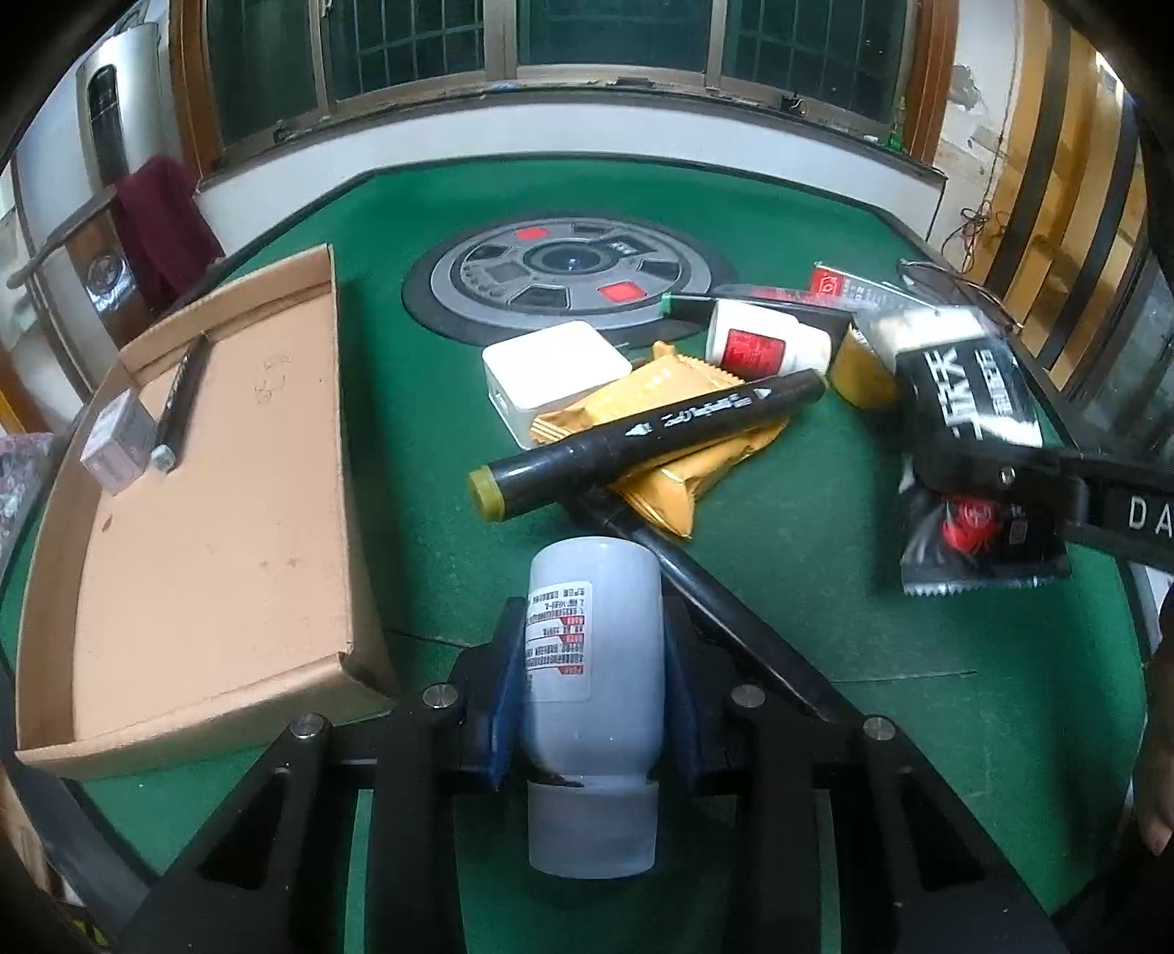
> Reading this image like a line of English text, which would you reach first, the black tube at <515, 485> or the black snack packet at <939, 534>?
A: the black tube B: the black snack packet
A
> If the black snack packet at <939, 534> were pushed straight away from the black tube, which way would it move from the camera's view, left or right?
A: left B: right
B
